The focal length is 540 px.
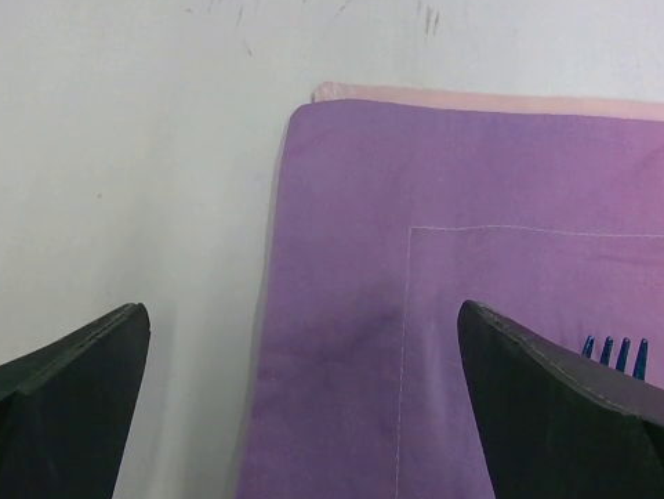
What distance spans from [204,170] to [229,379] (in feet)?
0.261

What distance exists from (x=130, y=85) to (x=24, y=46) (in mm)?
56

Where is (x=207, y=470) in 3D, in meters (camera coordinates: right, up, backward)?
(-0.038, -0.067, -0.162)

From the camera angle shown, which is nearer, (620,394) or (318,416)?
(620,394)

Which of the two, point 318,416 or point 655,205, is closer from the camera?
point 318,416

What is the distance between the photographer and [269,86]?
21.8cm

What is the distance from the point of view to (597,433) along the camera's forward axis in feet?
0.266

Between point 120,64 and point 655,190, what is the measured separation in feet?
0.705

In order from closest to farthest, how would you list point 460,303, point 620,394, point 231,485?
point 620,394 → point 231,485 → point 460,303

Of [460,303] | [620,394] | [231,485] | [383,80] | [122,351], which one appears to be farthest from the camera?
[383,80]

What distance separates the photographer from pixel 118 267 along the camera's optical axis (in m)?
0.188

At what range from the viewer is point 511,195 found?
0.649 ft

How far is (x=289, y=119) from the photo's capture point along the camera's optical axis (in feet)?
0.696

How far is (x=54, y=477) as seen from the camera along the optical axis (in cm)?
9.2

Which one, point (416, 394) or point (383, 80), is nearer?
point (416, 394)

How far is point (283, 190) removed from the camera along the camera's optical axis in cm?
19.8

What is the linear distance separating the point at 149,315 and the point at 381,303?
0.079 m

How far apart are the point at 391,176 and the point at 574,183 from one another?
66mm

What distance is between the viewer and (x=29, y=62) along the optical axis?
224 mm

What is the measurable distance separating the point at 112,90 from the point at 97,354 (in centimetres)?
14.4

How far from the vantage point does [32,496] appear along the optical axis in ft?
0.278

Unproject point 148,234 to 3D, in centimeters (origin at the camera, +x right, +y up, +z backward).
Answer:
(-6.7, 0.6, -19.3)

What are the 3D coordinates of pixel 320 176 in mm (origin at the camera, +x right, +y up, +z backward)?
(-4, 27, -200)
